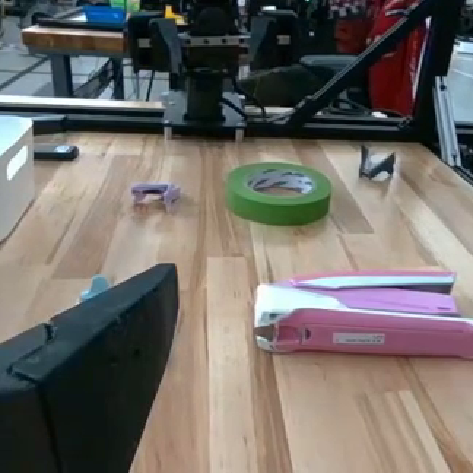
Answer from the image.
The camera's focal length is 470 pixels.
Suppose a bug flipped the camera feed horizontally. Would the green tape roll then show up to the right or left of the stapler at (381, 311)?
Right

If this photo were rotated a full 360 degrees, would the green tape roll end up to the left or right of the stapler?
Left

